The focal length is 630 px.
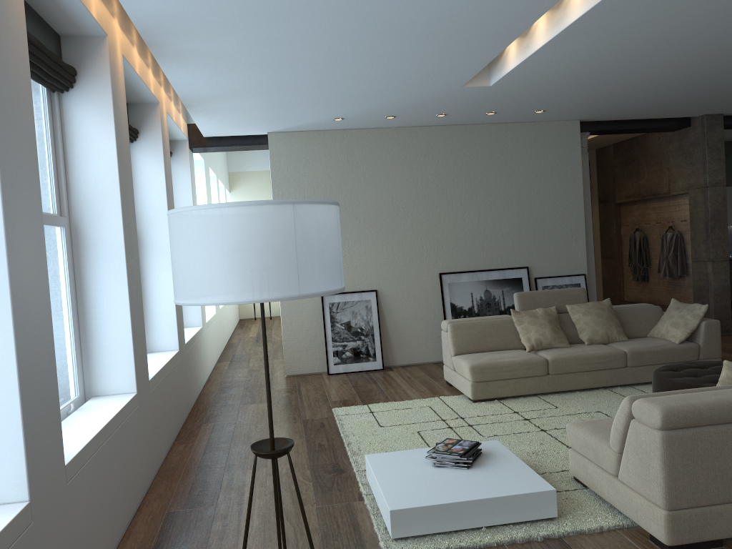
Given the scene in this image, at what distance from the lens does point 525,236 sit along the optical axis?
26.9ft

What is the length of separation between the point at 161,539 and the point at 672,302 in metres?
5.50

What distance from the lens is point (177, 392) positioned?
18.8ft

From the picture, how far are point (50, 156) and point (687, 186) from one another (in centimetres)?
823

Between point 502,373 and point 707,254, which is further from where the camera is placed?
point 707,254

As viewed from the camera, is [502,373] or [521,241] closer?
[502,373]

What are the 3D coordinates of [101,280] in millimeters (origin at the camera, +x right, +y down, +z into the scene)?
(-1721, 39, 4120)

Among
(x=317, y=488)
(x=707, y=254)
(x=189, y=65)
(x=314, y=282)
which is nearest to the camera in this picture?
(x=314, y=282)

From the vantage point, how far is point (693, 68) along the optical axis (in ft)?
19.5

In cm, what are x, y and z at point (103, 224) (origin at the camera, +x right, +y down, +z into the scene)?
(-170, -32, 411)

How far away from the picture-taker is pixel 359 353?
779cm

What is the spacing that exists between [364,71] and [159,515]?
370 centimetres

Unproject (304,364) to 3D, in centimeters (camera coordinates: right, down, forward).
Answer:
(-77, 111, 785)

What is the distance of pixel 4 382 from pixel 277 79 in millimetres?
3720

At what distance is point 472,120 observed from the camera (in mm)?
7808

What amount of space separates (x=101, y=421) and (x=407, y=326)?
4.95 metres

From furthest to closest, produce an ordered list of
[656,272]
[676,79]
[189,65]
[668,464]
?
[656,272] > [676,79] > [189,65] > [668,464]

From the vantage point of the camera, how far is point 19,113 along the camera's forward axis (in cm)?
252

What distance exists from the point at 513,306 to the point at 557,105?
8.23 feet

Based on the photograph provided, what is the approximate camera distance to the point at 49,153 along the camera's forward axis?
3924mm

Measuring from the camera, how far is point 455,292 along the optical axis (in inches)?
316

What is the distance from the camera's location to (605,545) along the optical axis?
3096 mm

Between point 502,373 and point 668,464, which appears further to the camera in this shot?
point 502,373
